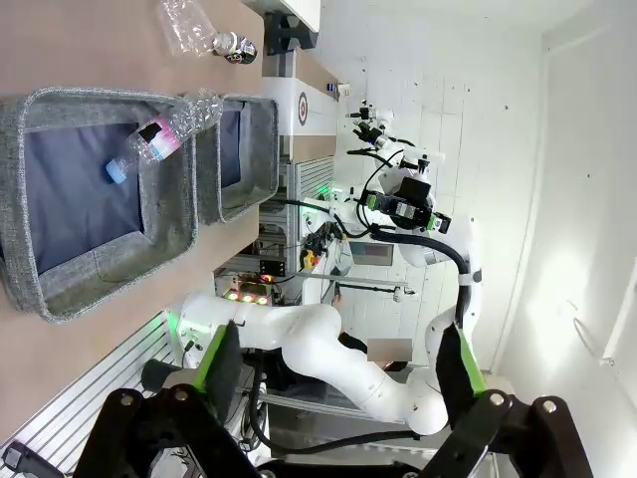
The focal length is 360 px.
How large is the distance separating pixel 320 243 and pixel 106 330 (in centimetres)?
183.5

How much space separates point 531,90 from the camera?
2.684m

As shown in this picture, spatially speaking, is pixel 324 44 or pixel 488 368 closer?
pixel 324 44

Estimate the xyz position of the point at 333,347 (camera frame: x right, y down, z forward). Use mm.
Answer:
(26, 228, 780)

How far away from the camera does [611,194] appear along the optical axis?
177.6 centimetres

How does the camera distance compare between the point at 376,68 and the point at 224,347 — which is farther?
the point at 376,68

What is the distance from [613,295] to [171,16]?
2.494 m

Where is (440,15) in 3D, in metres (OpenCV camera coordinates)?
(1.072, -2.073, 2.702)

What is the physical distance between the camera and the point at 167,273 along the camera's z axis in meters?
0.580

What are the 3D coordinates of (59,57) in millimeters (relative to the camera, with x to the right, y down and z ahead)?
(-297, -211, 290)

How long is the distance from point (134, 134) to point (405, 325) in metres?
3.598

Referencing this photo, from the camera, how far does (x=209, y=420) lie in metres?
0.086

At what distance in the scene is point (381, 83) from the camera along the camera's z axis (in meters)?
3.090

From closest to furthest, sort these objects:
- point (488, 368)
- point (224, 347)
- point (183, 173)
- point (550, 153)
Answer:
point (224, 347) < point (183, 173) < point (550, 153) < point (488, 368)

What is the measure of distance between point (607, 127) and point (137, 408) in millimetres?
2685

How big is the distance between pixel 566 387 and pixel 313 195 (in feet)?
7.532

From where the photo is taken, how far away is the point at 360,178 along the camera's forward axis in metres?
2.898

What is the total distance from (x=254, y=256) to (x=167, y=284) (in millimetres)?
1458

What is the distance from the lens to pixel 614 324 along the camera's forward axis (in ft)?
5.412

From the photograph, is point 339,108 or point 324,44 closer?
point 339,108

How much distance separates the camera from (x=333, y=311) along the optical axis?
900 millimetres

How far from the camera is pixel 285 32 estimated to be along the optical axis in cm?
287.4

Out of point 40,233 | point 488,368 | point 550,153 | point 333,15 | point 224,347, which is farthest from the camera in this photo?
point 488,368
